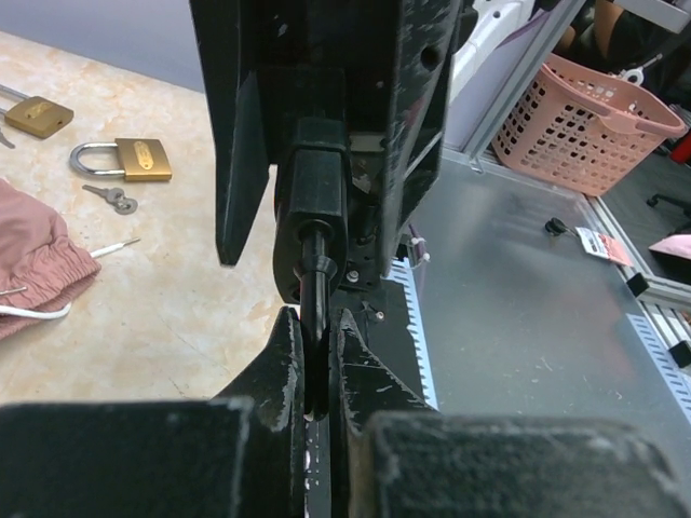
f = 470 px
What's the distance from my viewpoint to point (574, 181)? Give it in centimetres.
88.3 cm
More than 30 cm between the camera and point (321, 189)? (yes/no)
No
Camera distance of point (420, 214)? Give it in centimetres.
66.2 cm
Does point (133, 329) lie farther from the camera than point (688, 315)? (yes/no)
No
What's the distance between point (321, 189) and point (235, 111)? Give it in centimetres.
5.7 cm
